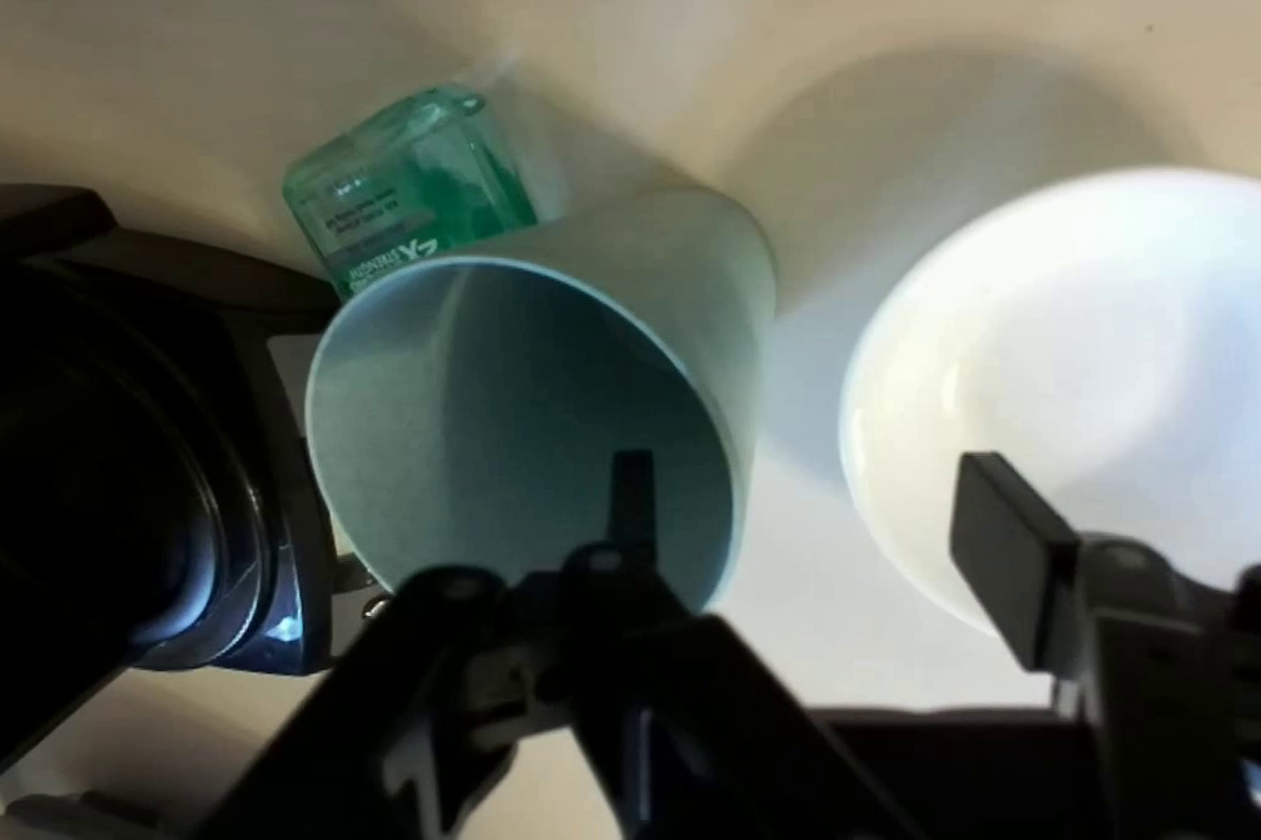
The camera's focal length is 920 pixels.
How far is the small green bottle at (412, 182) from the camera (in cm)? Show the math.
Actual span ≈ 6.5 cm
Edge pixels: (300, 227), (511, 144)
Span in the image = √((511 − 300)² + (227 − 144)²) = 227 px
Distance = focal length × actual span ÷ span in the image = 920 × 6.5 ÷ 227 = 26.3 cm
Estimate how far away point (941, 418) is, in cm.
26.3
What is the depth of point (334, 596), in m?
0.330
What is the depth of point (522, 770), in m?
0.403
